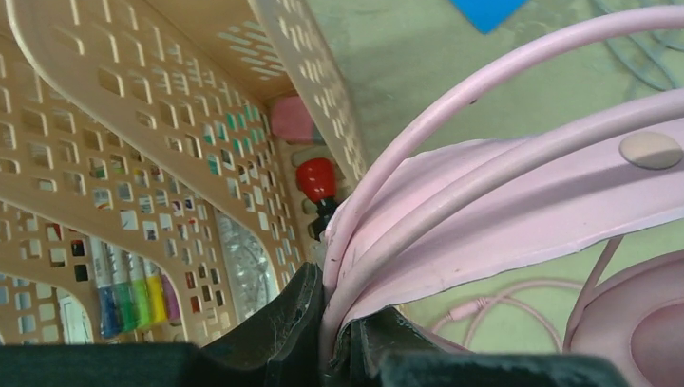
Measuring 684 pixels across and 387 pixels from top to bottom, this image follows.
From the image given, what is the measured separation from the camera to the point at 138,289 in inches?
13.86

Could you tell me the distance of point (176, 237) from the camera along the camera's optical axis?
33.7 cm

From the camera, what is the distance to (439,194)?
8.5 centimetres

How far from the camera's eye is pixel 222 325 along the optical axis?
14.63 inches

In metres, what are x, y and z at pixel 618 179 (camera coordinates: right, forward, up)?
(0.060, 0.085, 0.003)

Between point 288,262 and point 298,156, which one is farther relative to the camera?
point 298,156

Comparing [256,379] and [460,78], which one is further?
[460,78]

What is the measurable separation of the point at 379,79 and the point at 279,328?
0.350m

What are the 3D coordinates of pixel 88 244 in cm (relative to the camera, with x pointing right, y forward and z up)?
(-21.1, 34.7, -4.3)

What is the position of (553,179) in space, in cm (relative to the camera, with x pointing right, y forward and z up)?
(4.7, 8.9, 0.3)

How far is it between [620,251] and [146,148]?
371 millimetres

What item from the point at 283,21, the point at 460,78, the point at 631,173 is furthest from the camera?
the point at 460,78

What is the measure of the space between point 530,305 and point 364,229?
309 mm

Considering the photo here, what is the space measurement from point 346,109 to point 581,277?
251 millimetres

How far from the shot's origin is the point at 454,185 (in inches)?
3.32

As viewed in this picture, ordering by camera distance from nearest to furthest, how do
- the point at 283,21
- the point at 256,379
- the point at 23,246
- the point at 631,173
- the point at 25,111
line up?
the point at 256,379 < the point at 631,173 < the point at 283,21 < the point at 25,111 < the point at 23,246

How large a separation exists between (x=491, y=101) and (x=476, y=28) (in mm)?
73

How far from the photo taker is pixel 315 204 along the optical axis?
1.225 ft

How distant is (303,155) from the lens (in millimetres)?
400

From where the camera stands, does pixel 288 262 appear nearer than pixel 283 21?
No

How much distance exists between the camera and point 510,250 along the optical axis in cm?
8.5

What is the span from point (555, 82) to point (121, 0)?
345 mm

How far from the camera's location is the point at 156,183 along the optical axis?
0.332m
